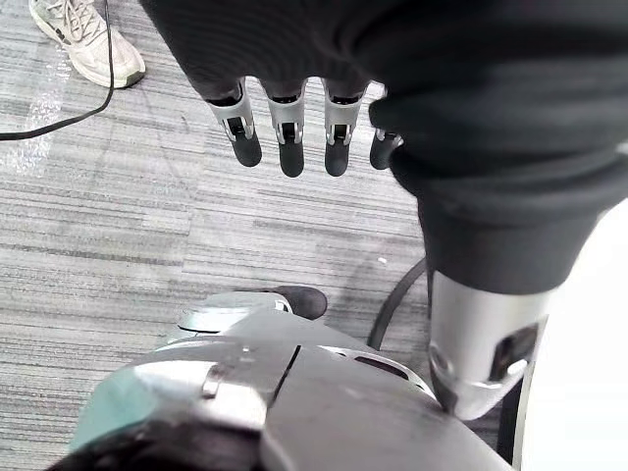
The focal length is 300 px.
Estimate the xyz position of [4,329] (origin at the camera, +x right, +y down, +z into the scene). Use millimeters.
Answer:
(-540, 143, 499)

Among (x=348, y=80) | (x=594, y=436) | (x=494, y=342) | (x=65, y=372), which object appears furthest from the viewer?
(x=65, y=372)

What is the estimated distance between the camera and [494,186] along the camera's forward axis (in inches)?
2.11

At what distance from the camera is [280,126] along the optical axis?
16.5cm

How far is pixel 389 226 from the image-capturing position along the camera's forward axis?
2.102 feet

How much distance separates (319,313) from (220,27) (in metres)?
0.535

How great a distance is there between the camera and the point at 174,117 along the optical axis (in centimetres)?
61.9

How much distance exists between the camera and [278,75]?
9.3cm

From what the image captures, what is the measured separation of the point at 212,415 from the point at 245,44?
0.322ft

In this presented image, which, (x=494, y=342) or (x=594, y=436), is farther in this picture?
(x=594, y=436)

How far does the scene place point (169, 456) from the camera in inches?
2.71

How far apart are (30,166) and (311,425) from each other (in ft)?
2.455

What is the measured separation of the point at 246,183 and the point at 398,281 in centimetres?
37.4

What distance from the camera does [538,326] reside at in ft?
0.234

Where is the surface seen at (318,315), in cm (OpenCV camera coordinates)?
(-0.8, 13.7, 57.5)

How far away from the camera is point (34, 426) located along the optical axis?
47.9 centimetres

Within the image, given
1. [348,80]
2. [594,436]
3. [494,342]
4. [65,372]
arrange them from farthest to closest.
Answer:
[65,372] → [594,436] → [348,80] → [494,342]

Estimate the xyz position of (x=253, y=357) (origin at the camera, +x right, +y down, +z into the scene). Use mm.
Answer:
(-26, 42, 112)

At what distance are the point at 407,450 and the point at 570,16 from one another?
9.3 cm

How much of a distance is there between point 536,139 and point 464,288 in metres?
0.035

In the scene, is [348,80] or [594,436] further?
[594,436]

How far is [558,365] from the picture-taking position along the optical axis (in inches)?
9.83
